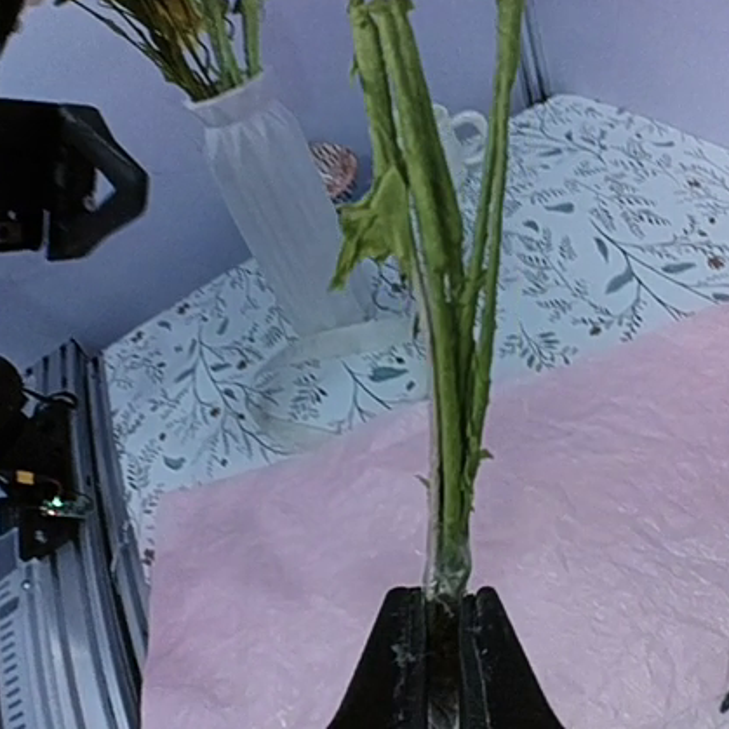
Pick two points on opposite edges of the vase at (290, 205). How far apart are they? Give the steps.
Real span ≈ 7.5 cm
Edges: (239, 230), (324, 189)
Apparent span = √((324 − 239)² + (230 − 189)²) = 94 px
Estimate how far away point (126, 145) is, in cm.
58.7
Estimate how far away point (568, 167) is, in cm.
64.0
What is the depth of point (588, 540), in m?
0.327
